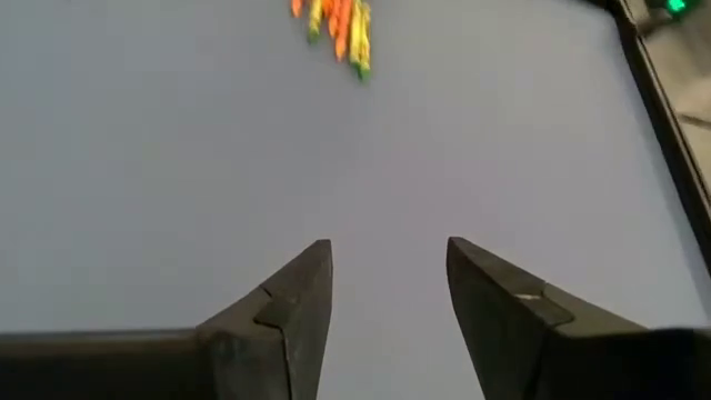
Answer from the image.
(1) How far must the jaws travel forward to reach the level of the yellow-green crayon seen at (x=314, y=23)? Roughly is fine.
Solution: 24cm
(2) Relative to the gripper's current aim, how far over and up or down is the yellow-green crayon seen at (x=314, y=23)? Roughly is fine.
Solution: left 4cm; up 9cm
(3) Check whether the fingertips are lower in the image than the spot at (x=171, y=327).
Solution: no
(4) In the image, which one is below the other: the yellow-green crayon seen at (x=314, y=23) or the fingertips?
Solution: the fingertips
